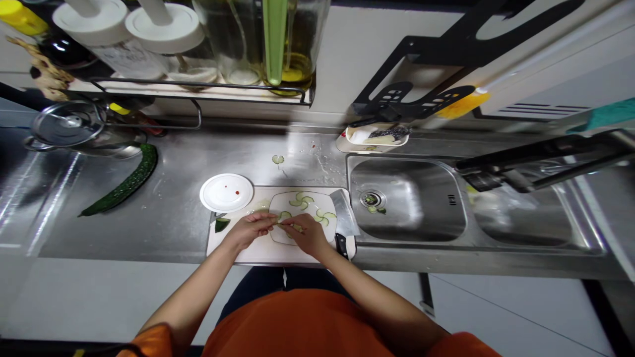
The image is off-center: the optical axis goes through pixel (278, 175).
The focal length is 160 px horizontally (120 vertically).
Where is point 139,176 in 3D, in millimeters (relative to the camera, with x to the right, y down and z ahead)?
(-403, 3, 455)

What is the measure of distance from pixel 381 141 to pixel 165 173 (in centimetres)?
66.2

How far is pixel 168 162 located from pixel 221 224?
0.315m

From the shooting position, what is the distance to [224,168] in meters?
0.505

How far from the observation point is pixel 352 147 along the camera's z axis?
48.9 centimetres

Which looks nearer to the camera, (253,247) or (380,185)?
(253,247)

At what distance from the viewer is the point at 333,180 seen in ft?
1.597

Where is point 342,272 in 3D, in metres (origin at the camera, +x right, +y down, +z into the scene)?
(0.116, 0.234, 0.288)

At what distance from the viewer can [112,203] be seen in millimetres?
439

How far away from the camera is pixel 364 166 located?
0.670 meters

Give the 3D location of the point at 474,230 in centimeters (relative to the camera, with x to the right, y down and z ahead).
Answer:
(60.7, 22.8, 49.1)

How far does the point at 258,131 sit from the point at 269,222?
38.4 cm

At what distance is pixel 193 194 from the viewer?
472 mm

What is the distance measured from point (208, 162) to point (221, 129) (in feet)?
0.501

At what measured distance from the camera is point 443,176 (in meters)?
0.548

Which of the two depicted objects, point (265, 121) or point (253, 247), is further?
point (265, 121)

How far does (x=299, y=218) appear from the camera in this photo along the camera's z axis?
341 millimetres

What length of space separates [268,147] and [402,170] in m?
0.566

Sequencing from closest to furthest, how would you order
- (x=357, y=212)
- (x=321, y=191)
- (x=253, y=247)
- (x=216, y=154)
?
(x=253, y=247) → (x=321, y=191) → (x=216, y=154) → (x=357, y=212)

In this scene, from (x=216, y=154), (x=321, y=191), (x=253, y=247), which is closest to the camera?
(x=253, y=247)

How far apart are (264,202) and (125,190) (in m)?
0.389

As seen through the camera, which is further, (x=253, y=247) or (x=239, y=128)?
(x=239, y=128)

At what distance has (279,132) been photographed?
529mm
